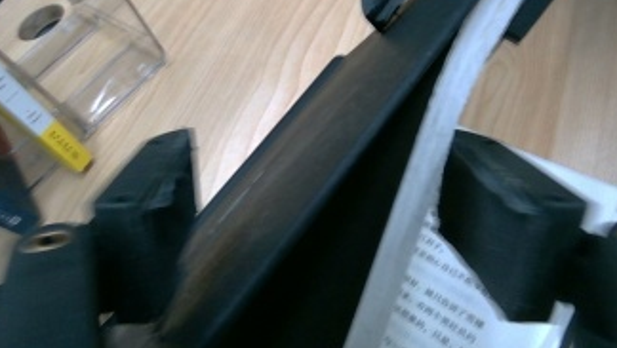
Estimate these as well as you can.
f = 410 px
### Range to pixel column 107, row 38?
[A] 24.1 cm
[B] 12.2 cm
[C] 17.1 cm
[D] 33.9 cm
D

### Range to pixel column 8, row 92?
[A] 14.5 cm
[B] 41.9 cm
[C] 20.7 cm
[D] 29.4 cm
C

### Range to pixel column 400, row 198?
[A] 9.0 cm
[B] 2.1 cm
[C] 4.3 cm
A

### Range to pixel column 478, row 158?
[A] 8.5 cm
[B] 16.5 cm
A

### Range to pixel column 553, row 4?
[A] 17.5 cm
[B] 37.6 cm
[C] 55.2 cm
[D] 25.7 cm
D

